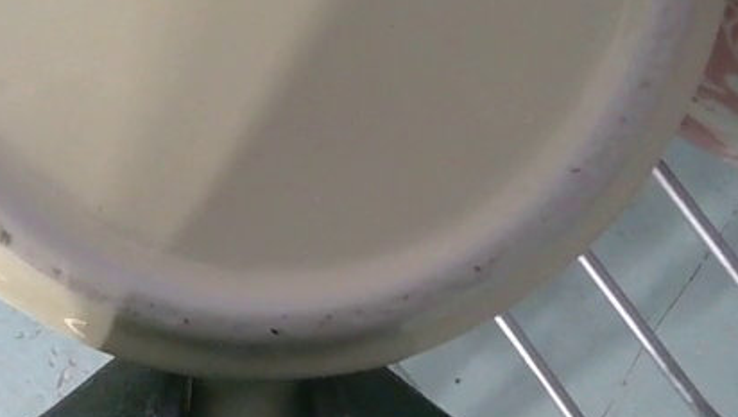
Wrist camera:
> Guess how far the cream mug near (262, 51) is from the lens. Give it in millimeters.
It's about 82 millimeters away.
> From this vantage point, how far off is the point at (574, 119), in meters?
It's 0.088 meters away.
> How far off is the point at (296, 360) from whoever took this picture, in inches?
3.4 inches from the camera.
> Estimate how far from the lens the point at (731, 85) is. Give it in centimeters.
Roughly 13.4 centimeters from the viewpoint.
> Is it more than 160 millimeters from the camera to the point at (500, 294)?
no
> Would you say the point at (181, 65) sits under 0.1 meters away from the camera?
yes
